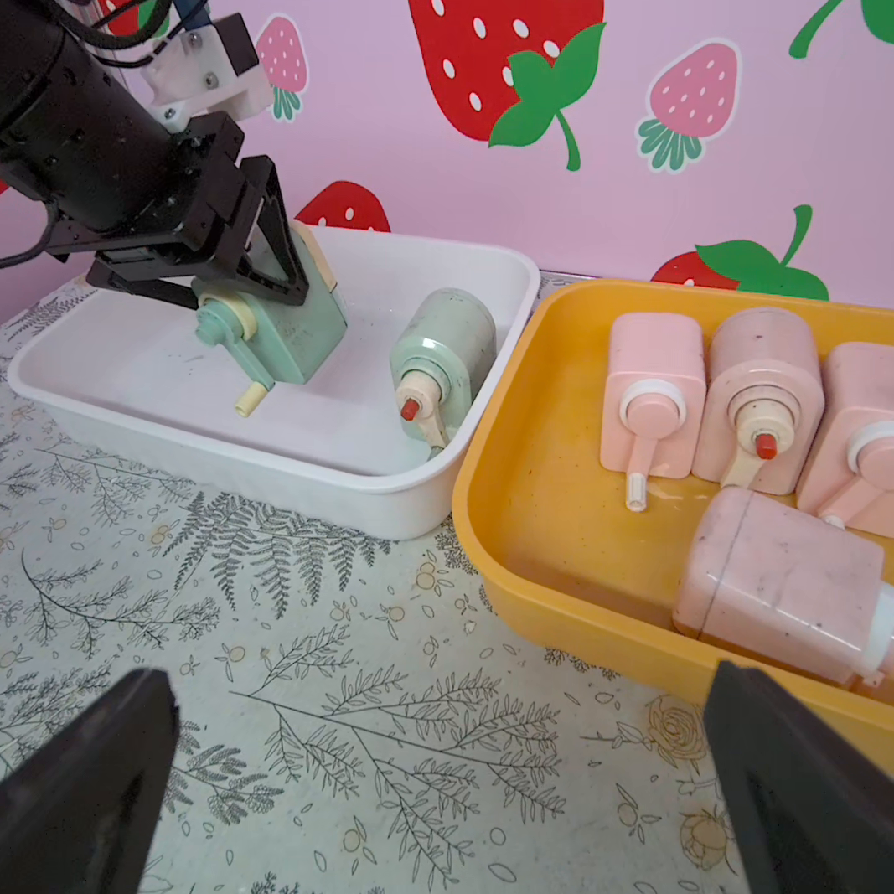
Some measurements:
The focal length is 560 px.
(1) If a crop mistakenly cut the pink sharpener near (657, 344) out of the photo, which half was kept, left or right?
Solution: Left
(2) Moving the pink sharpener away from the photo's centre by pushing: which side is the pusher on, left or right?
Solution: Left
